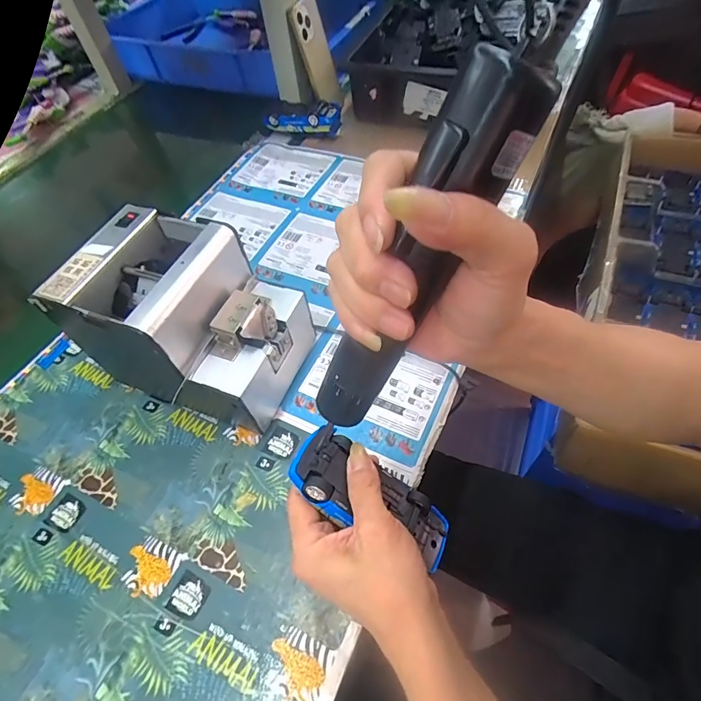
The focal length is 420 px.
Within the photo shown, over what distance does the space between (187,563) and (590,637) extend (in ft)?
1.26

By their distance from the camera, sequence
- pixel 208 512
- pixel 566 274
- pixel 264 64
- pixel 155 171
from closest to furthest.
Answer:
pixel 208 512 → pixel 264 64 → pixel 566 274 → pixel 155 171

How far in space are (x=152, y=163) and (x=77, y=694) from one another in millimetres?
1134

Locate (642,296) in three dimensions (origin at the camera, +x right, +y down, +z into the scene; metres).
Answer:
(0.406, -0.075, 0.577)

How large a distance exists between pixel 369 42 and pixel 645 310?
0.62 metres

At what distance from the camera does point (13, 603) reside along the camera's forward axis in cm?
34.1

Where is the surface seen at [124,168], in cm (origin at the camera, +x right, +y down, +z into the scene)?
(-60.1, -48.5, 110.6)

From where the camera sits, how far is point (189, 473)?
0.39 metres

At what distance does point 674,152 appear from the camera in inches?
27.08

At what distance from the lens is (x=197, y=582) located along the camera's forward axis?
1.111 feet

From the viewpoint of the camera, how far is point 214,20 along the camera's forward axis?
1.13m

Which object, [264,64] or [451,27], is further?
[264,64]

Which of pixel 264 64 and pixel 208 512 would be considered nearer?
pixel 208 512

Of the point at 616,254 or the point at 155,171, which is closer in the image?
the point at 616,254

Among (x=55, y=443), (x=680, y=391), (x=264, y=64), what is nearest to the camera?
(x=680, y=391)

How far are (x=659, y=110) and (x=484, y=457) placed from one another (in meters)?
0.77

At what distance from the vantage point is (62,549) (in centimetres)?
36.3

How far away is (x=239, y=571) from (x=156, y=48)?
1.00 m

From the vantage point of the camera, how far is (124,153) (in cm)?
107.6

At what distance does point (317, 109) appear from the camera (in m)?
0.72

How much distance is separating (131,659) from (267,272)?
406 millimetres

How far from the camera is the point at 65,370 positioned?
47.5 centimetres

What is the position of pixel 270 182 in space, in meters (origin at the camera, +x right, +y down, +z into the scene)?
(-0.128, -0.267, 0.660)
